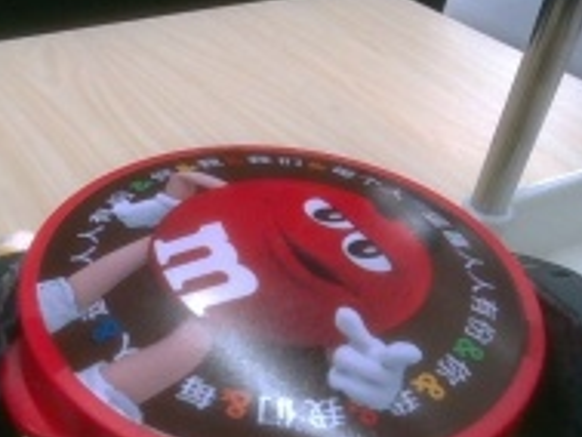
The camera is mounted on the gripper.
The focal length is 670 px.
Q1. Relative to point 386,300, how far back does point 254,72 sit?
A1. Around 0.396 m.

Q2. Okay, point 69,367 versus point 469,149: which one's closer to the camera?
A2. Point 69,367.

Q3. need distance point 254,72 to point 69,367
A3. Around 0.427 m.

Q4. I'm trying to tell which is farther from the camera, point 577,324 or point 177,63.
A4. Point 177,63.

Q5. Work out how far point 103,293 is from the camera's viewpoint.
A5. Around 0.074 m.

